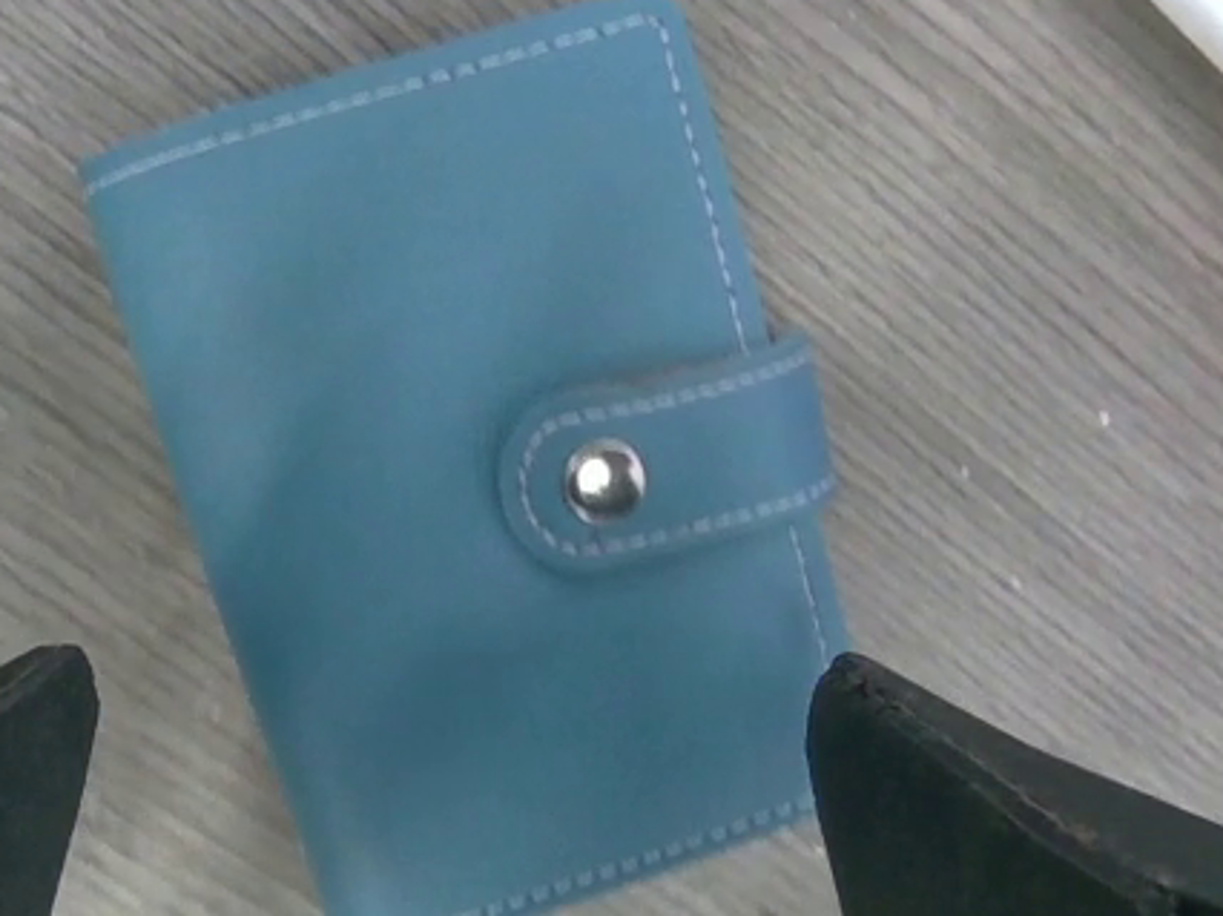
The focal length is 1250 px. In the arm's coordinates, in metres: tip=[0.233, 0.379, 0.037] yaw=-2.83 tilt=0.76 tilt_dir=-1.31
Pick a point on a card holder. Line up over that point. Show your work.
Card holder: pixel (469, 472)
Where the gripper would land: (439, 680)
Gap right in the image ≈ 0.003 m
Gap up in the image ≈ 0.025 m
Image right, in the arm's axes = (cos(yaw), sin(yaw)) = (cos(-2.83), sin(-2.83)) = (-0.952, -0.307)
Image up, in the arm's axes = (-sin(yaw), cos(yaw)) = (0.307, -0.952)
Move = gap right * image right + gap up * image up = 0.003 * (-0.952, -0.307) + 0.025 * (0.307, -0.952) = (0.005, -0.025) m
Goal = tip + move = (0.233, 0.379) + (0.005, -0.025) = (0.238, 0.354) m
Length of the move = sqrt(0.005^2 + (-0.025)^2) = 0.025 m
Lined up before moving (within 0.02 m)? 0.025 >= 0.02, so no
